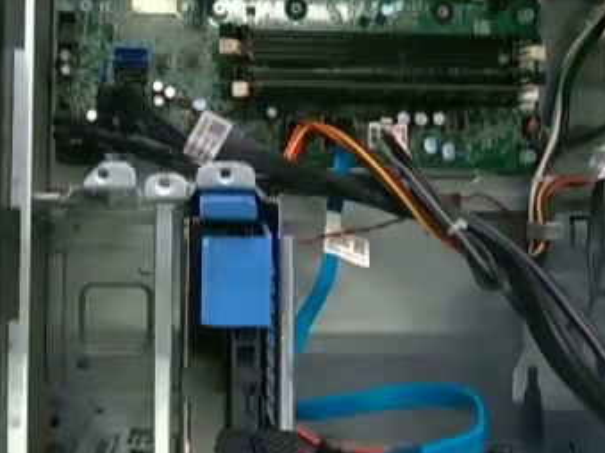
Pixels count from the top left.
The point at [520, 225] lies at roughly 375 mm from the camera.
Measured from the camera, the point at [316, 345] is 375 mm away.
The segment joining the point at [88, 90] and the point at [111, 72] has a length of 14 mm.
Of the two, the point at [514, 136] and the point at [279, 402], the one nearest the camera is the point at [279, 402].
The depth of the point at [520, 377] is 330 mm.
